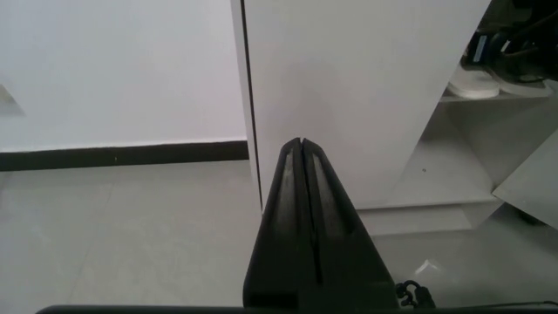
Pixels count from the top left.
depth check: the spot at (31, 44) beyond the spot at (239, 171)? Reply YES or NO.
NO
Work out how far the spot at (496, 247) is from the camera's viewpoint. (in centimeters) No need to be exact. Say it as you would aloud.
Fifty-eight centimetres
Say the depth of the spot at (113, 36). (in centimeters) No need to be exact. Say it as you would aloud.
Forty-nine centimetres
